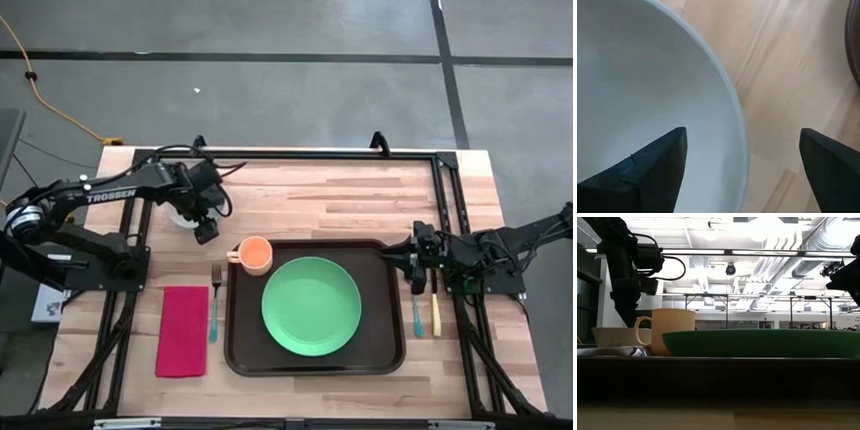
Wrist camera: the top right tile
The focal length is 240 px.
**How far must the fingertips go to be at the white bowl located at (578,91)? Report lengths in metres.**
0.131 metres

